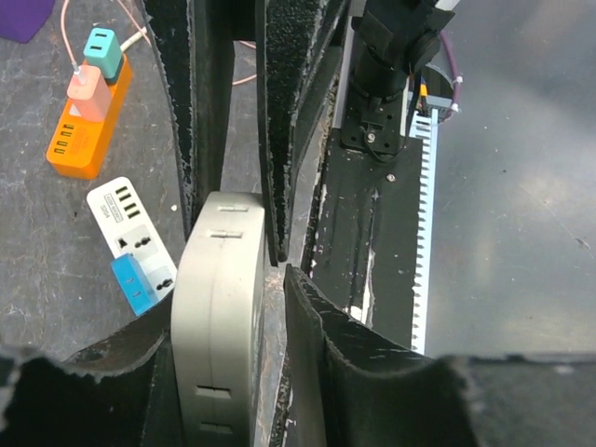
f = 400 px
1. Which of the white power strip at (130, 219) or the orange power strip at (83, 130) sits with a smaller gap to the image's lower border?
Options: the white power strip | the orange power strip
the white power strip
2. Should the camera pan right to bring the white power strip at (130, 219) to the centre of the shot?
Options: no | yes
no
